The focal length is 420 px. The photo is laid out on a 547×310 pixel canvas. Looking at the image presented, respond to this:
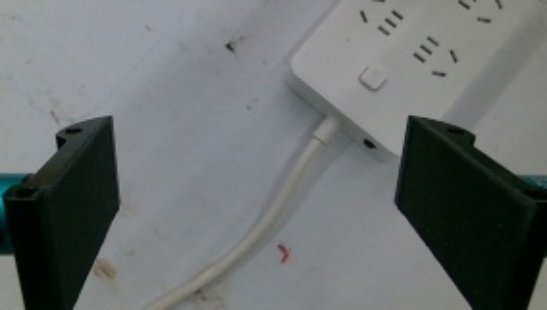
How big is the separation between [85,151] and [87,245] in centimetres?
2.1

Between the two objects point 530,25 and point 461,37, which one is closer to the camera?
point 461,37

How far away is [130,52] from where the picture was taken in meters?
0.270

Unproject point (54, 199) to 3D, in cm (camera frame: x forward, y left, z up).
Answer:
(7.3, 4.0, -0.8)

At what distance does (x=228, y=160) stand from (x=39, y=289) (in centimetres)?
19.4

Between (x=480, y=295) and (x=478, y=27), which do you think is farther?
(x=478, y=27)

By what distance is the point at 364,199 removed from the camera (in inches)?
10.56

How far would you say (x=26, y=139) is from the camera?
261 mm

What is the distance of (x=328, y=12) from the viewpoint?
0.279 meters

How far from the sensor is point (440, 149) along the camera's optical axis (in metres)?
0.104

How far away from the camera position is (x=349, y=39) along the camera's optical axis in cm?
24.8

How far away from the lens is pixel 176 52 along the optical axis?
0.271m

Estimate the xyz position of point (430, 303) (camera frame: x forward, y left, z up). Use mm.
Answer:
(264, -92, -88)

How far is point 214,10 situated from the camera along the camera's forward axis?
27.5cm

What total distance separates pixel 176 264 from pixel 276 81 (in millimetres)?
133

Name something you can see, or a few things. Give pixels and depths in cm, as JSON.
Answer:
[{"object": "power strip", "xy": [391, 52], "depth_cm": 24.8}]

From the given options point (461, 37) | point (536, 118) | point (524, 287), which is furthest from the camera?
point (536, 118)

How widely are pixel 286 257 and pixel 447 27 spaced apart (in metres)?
0.165
